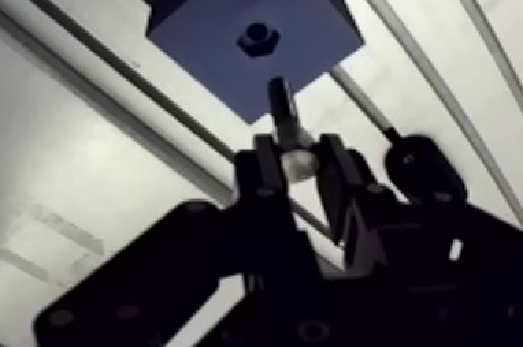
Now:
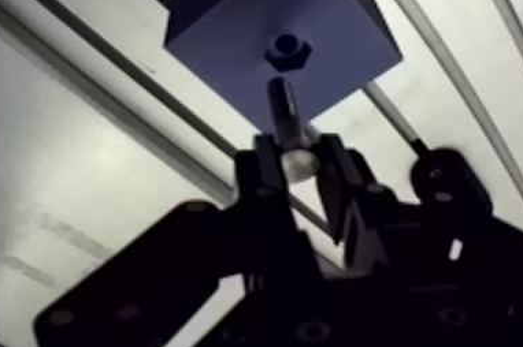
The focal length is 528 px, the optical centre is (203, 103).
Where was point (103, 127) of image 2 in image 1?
[92, 119]
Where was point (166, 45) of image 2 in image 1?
[147, 35]
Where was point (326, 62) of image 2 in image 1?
[294, 47]
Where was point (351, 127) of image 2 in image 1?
[325, 116]
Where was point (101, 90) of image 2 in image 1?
[90, 84]
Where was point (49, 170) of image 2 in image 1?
[41, 162]
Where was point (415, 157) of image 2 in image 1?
[388, 145]
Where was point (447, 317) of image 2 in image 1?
on the gripper
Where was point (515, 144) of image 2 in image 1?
[485, 130]
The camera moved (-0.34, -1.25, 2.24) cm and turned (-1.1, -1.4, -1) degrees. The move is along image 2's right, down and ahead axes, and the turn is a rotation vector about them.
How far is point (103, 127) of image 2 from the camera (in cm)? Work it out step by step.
Same point in image 1: (92, 119)
Lens distortion: small
Corrected for the turn = (92, 119) rotated by (1.1, 1.4, 1) degrees = (105, 107)
Shift in y = 107 − 127 = -20 px
Pixels from centre = 107 − 103 = 4 px
Depth = (focal length × move down − pixels from centre × move ahead) / shift = (528 × (-1.25) − 4 × 2.24) / (-20) = (-660 − 8.96) / (-20) = -668.96 / (-20) = 33.4 cm
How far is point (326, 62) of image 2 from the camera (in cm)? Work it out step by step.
Same point in image 1: (294, 47)
Lens distortion: small
Corrected for the turn = (294, 47) rotated by (1.1, 1.4, 1) degrees = (309, 38)
Shift in y = 38 − 62 = -24 px
Pixels from centre = 38 − 103 = -65 px
Depth = (focal length × move down − pixels from centre × move ahead) / shift = (528 × (-1.25) − (-65) × 2.24) / (-24) = (-660 − (-145.6)) / (-24) = -514.4 / (-24) = 21.4 cm
